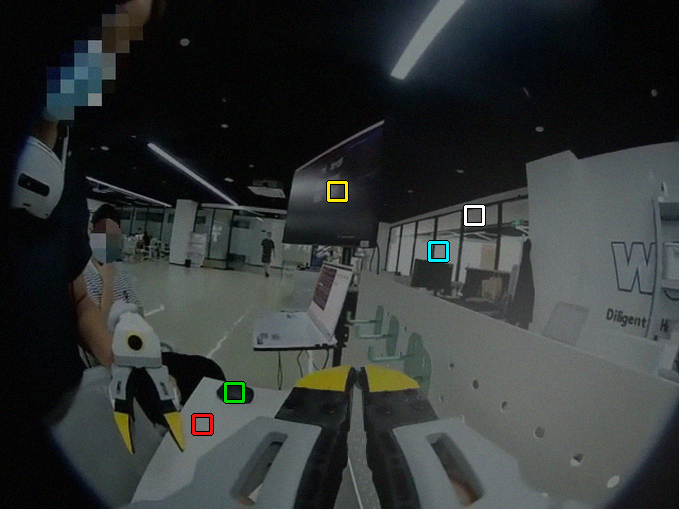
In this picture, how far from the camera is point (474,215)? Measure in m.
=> 4.0 m.
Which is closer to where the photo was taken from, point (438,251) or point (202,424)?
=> Point (202,424).
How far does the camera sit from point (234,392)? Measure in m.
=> 0.4 m.
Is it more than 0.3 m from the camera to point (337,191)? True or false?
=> True.
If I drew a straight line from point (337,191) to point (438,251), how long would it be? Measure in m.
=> 4.5 m.
